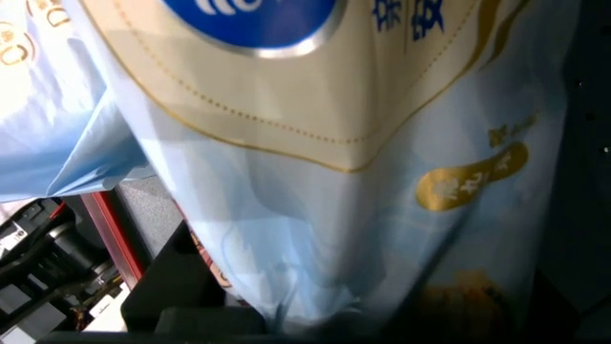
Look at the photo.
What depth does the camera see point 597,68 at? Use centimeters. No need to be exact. About 19 cm from the camera.
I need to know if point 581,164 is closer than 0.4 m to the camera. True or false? true
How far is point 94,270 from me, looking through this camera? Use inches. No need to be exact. Depth: 33 in.
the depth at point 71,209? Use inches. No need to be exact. Point 71,209 sits about 32 in away.
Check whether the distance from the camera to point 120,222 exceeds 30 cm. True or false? false
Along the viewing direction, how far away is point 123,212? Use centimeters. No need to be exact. It's 18 cm away.
